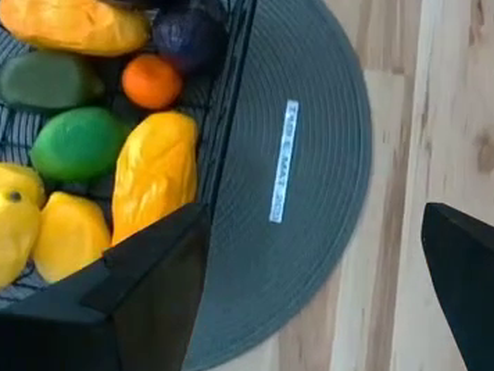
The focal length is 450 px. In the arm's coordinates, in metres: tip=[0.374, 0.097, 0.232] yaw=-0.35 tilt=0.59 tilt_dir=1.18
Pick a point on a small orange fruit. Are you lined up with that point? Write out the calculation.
Small orange fruit: at (150, 78)
Spot straight below the gripper: (290, 247)
Offset right in the picture: about -0.105 m
Offset up in the picture: about 0.121 m
Picture right, in the arm's axes = (cos(yaw), sin(yaw)) = (cos(-0.35), sin(-0.35)) = (0.939, -0.343)
Picture up, in the arm's axes = (-sin(yaw), cos(yaw)) = (0.343, 0.939)
Move = offset right * picture right + offset up * picture up = -0.105 * (0.939, -0.343) + 0.121 * (0.343, 0.939) = (-0.057, 0.150) m
Goal = tip + move = (0.374, 0.097) + (-0.057, 0.150) = (0.317, 0.247) m
Length of the move = sqrt((-0.057)^2 + 0.150^2) = 0.160 m
Lined up (within 0.02 m)? 0.160 >= 0.02, so no
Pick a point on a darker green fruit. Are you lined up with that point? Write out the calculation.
Darker green fruit: at (77, 147)
Spot straight below the gripper: (290, 247)
Offset right in the picture: about -0.148 m
Offset up in the picture: about 0.064 m
Picture right, in the arm's axes = (cos(yaw), sin(yaw)) = (cos(-0.35), sin(-0.35)) = (0.939, -0.343)
Picture up, in the arm's axes = (-sin(yaw), cos(yaw)) = (0.343, 0.939)
Move = offset right * picture right + offset up * picture up = -0.148 * (0.939, -0.343) + 0.064 * (0.343, 0.939) = (-0.117, 0.111) m
Goal = tip + move = (0.374, 0.097) + (-0.117, 0.111) = (0.257, 0.208) m
Length of the move = sqrt((-0.117)^2 + 0.111^2) = 0.161 m
Lined up (within 0.02 m)? 0.161 >= 0.02, so no
